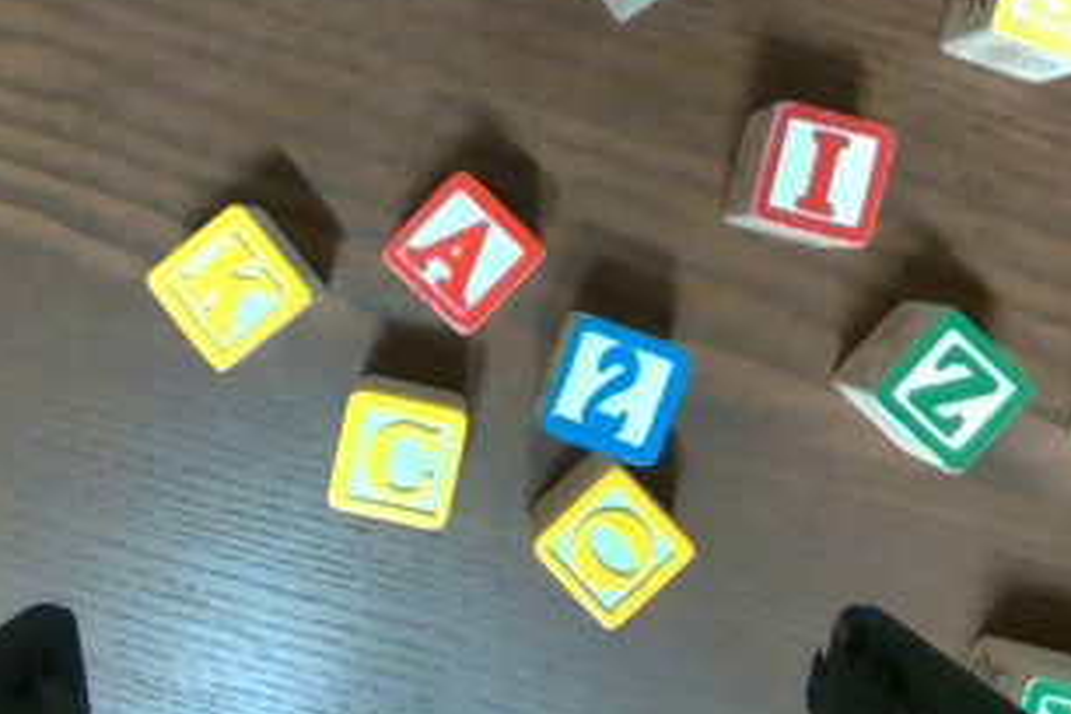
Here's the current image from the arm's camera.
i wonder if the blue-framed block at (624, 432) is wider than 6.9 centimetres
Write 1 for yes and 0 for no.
0

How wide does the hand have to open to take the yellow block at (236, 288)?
Somewhere near 3.3 centimetres.

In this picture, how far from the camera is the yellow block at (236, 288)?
Its depth is about 27.6 centimetres.

